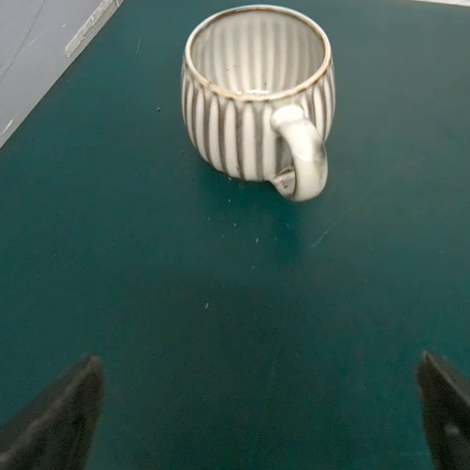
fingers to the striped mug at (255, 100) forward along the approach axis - 0.106 m.
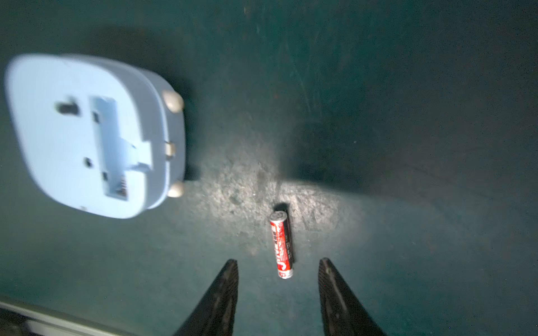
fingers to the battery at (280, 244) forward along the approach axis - 0.039 m.
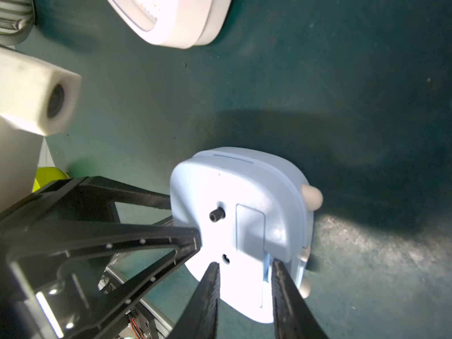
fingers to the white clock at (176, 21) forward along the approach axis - 0.052 m.
